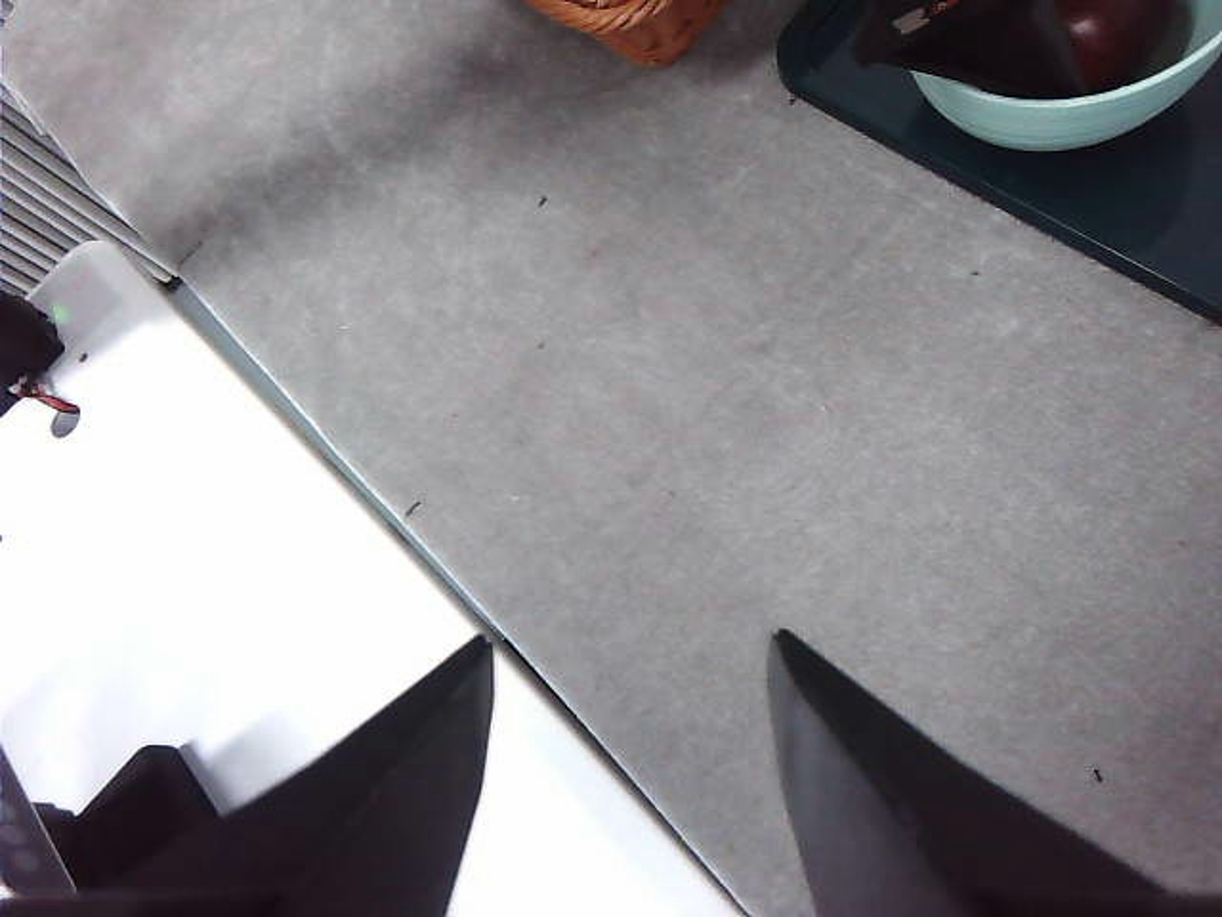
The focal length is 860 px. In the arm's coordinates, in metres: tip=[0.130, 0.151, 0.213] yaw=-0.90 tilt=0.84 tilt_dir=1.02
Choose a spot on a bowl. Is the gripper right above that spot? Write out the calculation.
Bowl: at (1070, 106)
Where the gripper would land: (826, 763)
Gap right in the picture ≈ 0.103 m
Gap up in the picture ≈ 0.199 m
Picture right, in the arm's axes = (cos(yaw), sin(yaw)) = (cos(-0.90), sin(-0.90)) = (0.622, -0.783)
Picture up, in the arm's axes = (-sin(yaw), cos(yaw)) = (0.783, 0.622)
Move = gap right × picture right + gap up × picture up = 0.103 × (0.622, -0.783) + 0.199 × (0.783, 0.622) = (0.220, 0.043) m
Target = tip + move = (0.130, 0.151) + (0.220, 0.043) = (0.350, 0.194) m
Distance to move = √(0.220² + 0.043²) = 0.224 m
Lined up (within 0.02 m)? 0.224 ≥ 0.02, so no
